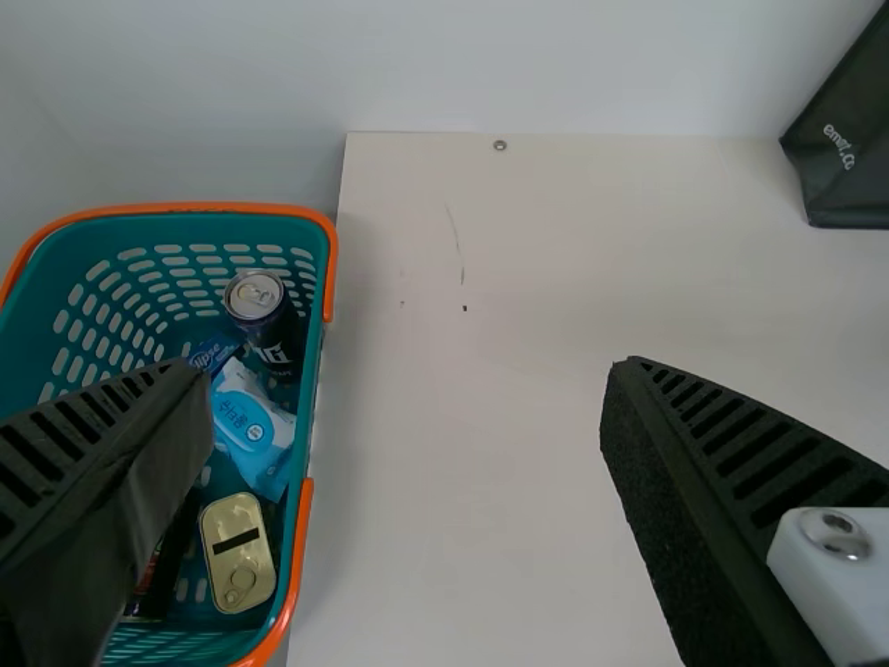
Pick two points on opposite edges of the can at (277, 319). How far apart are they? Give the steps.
Actual size: about 5.4 cm
Edge pixels: (248, 340), (295, 308)
Size in the image = sqrt((295 - 248)^2 + (340 - 308)^2) = 57 px
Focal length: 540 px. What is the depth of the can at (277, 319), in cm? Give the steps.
Depth = focal length * actual size / size in the image = 540 * 5.4 / 57 = 51.2 cm
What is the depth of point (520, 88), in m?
0.551
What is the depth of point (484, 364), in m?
0.477
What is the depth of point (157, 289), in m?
0.576
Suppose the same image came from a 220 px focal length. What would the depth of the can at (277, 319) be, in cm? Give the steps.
Depth = focal length * actual size / size in the image = 220 * 5.4 / 57 = 20.8 cm
